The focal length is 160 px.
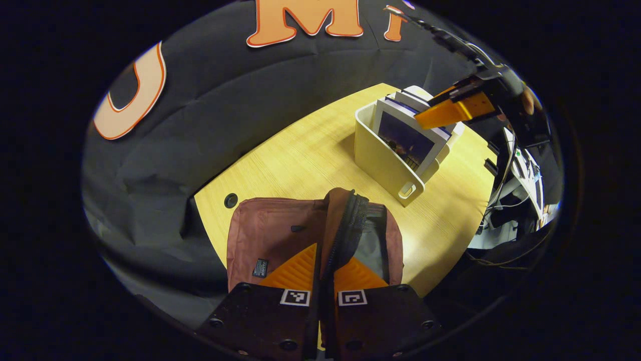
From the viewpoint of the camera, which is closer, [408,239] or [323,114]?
[408,239]

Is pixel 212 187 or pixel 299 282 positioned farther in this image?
pixel 212 187

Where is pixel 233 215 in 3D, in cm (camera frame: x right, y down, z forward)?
(-20.0, 8.5, 32.6)

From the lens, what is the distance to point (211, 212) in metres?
0.441

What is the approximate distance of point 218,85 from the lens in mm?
251

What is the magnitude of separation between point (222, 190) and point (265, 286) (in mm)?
517

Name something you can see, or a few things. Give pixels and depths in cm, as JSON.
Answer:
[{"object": "white bookshelf", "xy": [385, 170], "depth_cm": 36.6}, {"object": "wooden table", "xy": [300, 160], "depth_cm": 50.1}, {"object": "maroon schoolbag", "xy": [270, 235], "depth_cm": 32.0}]

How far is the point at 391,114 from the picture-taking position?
26.9 centimetres

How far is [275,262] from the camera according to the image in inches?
11.64

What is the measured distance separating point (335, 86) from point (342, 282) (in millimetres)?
653

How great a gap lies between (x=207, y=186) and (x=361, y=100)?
781 millimetres

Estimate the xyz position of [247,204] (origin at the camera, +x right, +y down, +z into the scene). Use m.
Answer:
(-0.161, 0.054, 0.326)

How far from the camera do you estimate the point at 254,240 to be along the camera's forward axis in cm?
31.1

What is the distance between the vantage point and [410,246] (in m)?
0.338

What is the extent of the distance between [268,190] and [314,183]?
142 millimetres

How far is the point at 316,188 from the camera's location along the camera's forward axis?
0.449 metres

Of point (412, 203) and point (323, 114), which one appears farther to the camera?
point (323, 114)

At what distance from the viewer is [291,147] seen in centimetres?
53.2
